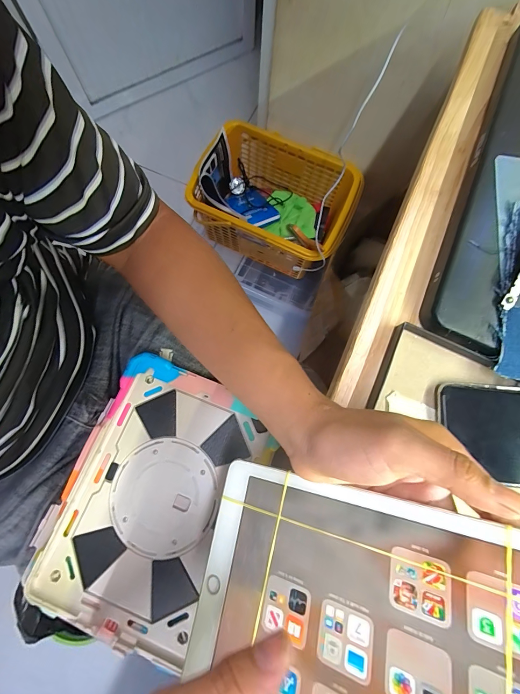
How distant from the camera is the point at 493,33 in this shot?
32.7 centimetres

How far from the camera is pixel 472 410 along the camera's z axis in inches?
9.93

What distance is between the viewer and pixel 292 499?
237mm

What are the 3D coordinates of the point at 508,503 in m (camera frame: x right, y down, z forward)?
(0.121, 0.075, 0.165)

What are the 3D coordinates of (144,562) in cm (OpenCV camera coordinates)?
(-11.7, 21.5, 33.4)

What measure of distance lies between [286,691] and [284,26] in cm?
81.2

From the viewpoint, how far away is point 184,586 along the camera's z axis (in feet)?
1.08

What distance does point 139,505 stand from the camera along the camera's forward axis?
345 millimetres

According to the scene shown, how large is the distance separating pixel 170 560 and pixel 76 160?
364mm

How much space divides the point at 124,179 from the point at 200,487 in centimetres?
30.4

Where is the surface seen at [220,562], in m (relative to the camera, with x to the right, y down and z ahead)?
(-0.029, 0.157, 0.245)

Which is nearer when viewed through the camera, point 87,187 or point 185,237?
point 87,187

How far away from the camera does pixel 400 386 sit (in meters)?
0.27

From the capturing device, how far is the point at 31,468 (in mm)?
350

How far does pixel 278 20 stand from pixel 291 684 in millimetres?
822

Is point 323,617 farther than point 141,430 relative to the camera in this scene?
No

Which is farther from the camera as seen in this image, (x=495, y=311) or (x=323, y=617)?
(x=495, y=311)

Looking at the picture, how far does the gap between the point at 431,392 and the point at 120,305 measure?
13.82 inches

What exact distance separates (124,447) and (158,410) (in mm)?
53

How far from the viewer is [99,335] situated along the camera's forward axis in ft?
1.24

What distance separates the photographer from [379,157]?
0.69m

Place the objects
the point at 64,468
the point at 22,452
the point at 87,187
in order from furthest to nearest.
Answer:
the point at 64,468
the point at 22,452
the point at 87,187

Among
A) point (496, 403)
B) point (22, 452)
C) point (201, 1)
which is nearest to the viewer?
point (496, 403)
